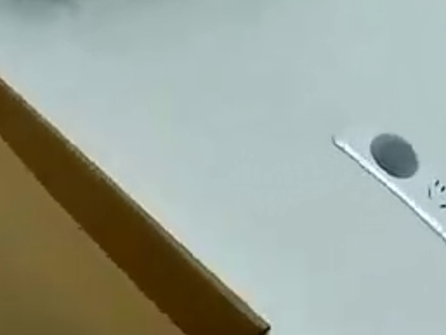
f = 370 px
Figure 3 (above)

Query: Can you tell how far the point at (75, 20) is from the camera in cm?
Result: approximately 35.7cm
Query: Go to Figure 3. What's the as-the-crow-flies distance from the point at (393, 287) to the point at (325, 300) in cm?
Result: approximately 4.7cm
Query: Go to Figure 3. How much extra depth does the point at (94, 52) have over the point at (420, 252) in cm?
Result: approximately 10.5cm
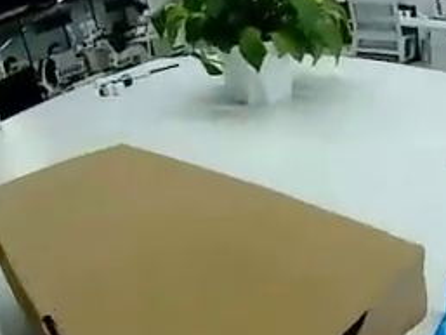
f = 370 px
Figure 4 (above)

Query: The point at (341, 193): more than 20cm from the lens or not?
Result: yes
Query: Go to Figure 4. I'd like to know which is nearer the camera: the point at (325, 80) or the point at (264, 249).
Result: the point at (264, 249)
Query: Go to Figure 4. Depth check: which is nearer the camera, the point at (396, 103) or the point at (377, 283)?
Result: the point at (377, 283)
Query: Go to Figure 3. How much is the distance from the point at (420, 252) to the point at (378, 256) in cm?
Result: approximately 3.3cm
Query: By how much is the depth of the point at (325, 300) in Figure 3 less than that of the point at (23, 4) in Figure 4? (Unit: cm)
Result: 535.0cm
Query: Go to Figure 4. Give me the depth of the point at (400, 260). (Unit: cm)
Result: approximately 13.7cm
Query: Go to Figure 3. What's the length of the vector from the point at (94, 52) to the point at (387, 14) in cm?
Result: approximately 33.3cm
